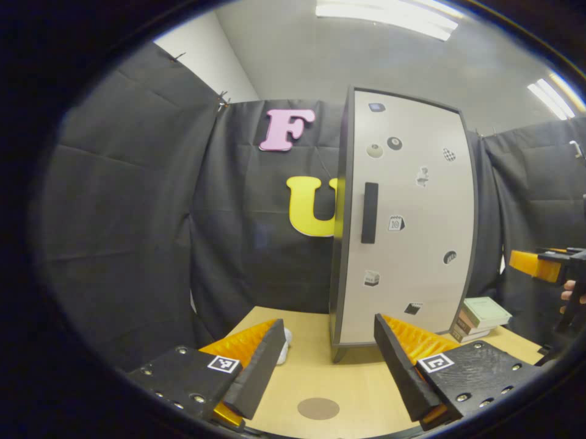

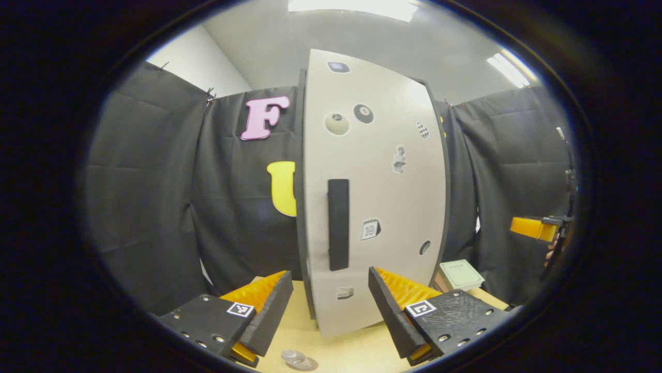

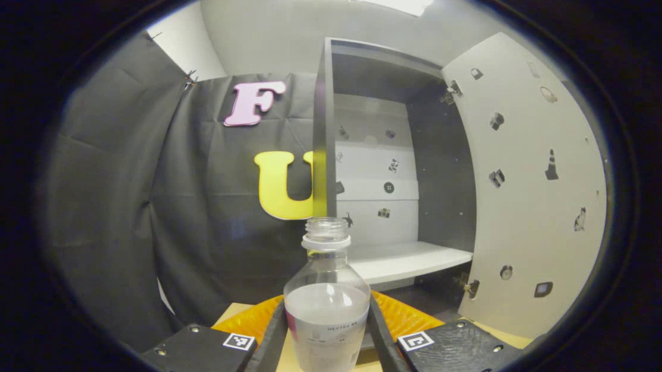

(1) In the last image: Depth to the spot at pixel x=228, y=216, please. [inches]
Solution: ~27.6 in
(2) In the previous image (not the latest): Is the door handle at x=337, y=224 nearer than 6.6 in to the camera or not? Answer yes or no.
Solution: no
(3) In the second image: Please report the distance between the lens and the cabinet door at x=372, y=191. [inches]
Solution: ~14.8 in
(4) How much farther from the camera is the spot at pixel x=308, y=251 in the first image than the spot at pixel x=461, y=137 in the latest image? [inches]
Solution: 20.2 in
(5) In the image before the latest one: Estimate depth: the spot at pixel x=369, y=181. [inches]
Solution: ~14.7 in
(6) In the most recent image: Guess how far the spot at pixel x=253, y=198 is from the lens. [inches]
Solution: ~29.2 in
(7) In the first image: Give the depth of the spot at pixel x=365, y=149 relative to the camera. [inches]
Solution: ~18.1 in
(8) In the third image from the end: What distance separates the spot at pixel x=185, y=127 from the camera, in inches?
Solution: ~33.0 in
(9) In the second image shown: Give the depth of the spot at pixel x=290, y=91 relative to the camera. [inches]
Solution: ~37.5 in
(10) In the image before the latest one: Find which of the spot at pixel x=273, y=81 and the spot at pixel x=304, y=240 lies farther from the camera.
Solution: the spot at pixel x=273, y=81
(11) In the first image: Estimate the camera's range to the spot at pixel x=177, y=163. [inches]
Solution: ~33.0 in
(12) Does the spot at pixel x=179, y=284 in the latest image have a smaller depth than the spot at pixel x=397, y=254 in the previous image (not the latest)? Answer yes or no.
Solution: no
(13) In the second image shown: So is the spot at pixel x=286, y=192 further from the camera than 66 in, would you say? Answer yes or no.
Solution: no
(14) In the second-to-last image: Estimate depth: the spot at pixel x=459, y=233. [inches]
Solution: ~31.8 in
